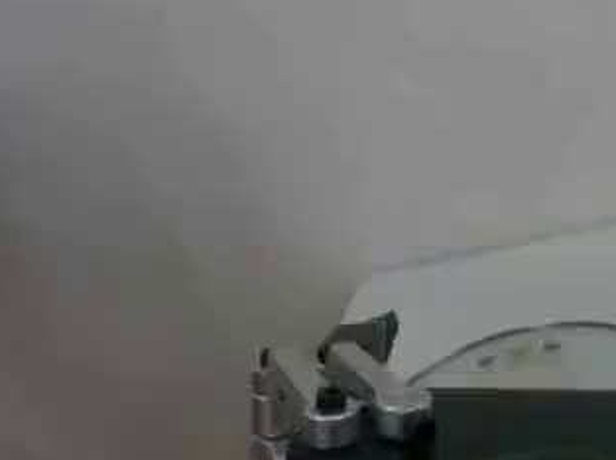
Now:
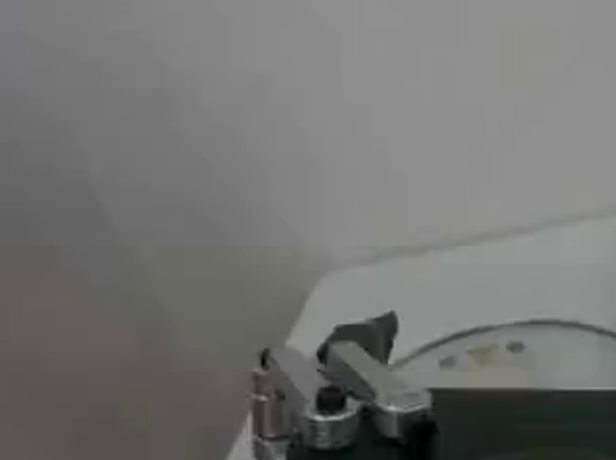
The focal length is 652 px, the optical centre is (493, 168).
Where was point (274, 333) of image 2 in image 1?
[311, 336]
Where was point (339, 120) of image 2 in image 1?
[373, 132]
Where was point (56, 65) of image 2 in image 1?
[105, 84]
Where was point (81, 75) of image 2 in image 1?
[129, 93]
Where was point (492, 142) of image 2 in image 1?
[522, 150]
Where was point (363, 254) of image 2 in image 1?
[397, 260]
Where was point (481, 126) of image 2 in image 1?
[510, 135]
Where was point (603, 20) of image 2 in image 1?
out of view
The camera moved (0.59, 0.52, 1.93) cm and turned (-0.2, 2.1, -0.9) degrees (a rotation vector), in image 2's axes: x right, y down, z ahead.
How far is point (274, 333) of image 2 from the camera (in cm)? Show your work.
Match in image 1: (311, 336)
Lens distortion: small
With the camera's turn undone = (311, 336) rotated by (0.2, -2.1, 0.9) degrees = (282, 332)
Parallax in x = 282 − 274 = 8 px, too small to triangulate
Depth by eye ≈ 78.4 cm
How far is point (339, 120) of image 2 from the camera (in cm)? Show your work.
Match in image 1: (373, 132)
Lens distortion: small
With the camera's turn undone = (373, 132) rotated by (0.2, -2.1, 0.9) degrees = (349, 127)
Parallax in x = 349 − 339 = 10 px
Pixels from centre = 349 − 493 = -144 px
Depth = (focal length × move right − pixels from centre × move ahead) ÷ parallax = (652 × 0.59 − (-144) × 1.93) ÷ 10 = (384.68 − (-277.92)) ÷ 10 = 662.6 ÷ 10 = 66.3 cm
